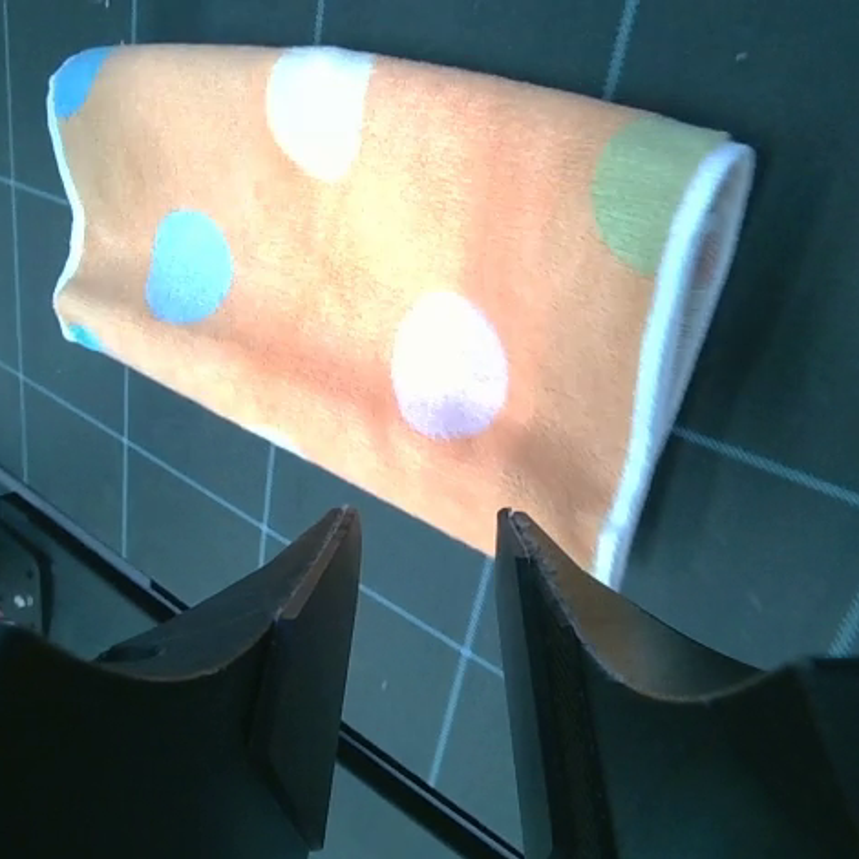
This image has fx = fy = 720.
Question: I want to know how far the orange spotted towel is from the camera. A rough figure will do. Say it as you would aloud.
Answer: Two hundred ten millimetres

Question: Does the orange spotted towel surpass 70 millimetres in width?
Answer: Yes

